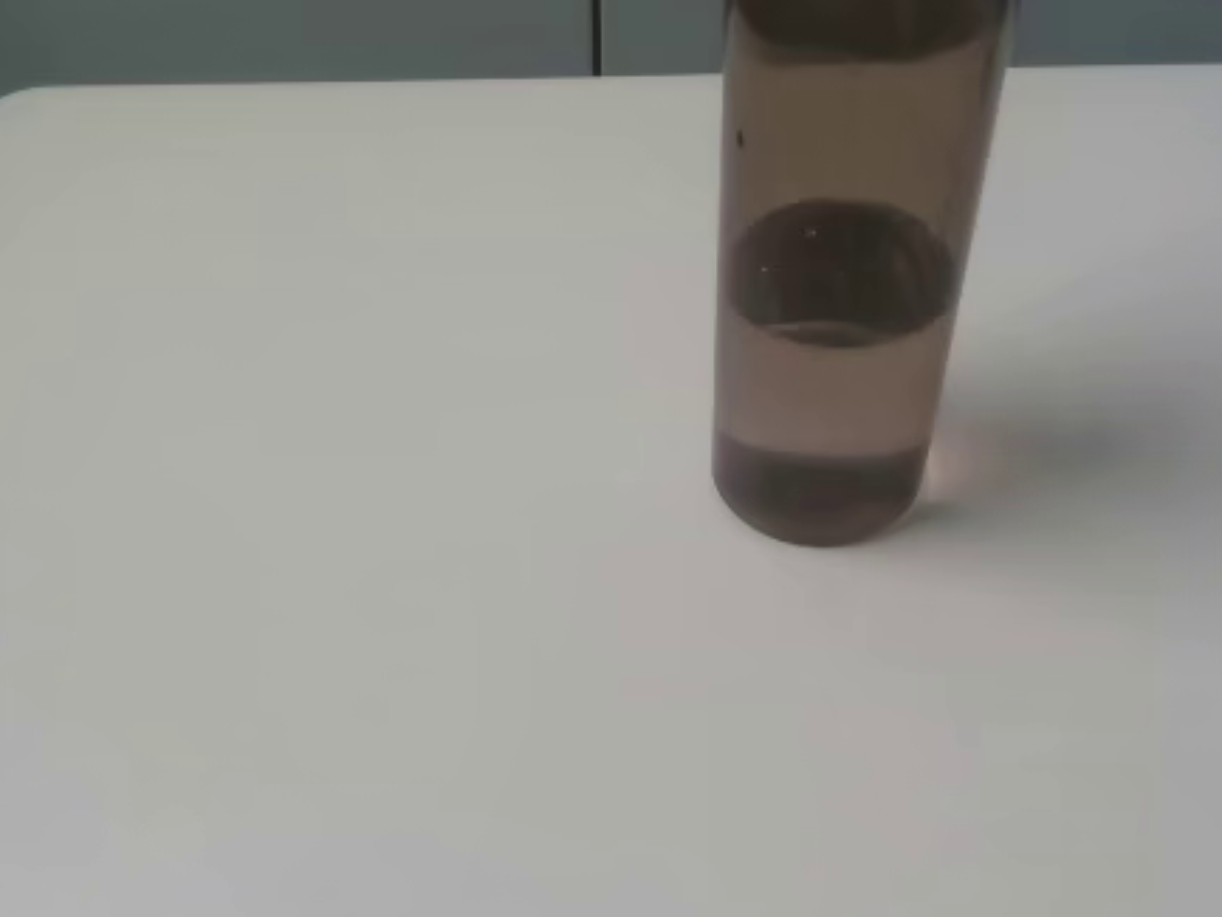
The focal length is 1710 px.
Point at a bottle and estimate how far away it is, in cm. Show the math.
Location: (862, 100)
Edge pixels: (722, 266), (962, 273)
Apparent span = sqrt((962 - 722)**2 + (273 - 266)**2) = 240 px
Physical span ~ 5.8 cm
Distance = focal length * physical span / apparent span = 1710 * 5.8 / 240 = 41.3 cm
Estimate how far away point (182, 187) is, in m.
0.622
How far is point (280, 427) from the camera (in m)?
0.534
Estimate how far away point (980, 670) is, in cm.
45.2
